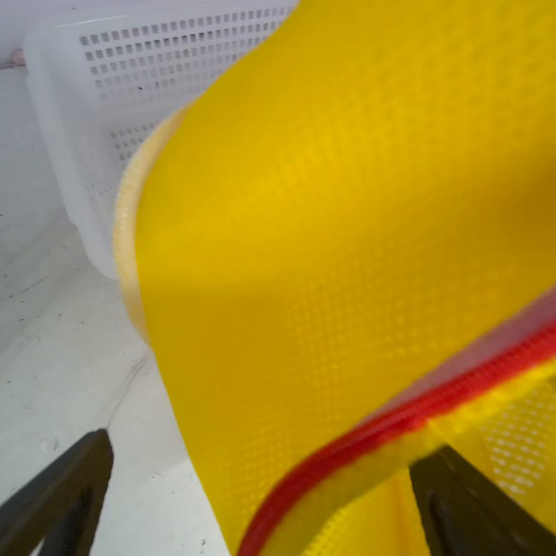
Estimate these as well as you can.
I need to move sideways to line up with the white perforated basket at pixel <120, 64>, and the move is 0.17 metres left.
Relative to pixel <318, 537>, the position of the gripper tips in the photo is higher.
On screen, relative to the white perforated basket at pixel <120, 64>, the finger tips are lower.
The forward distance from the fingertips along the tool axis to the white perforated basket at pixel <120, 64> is 0.36 metres.
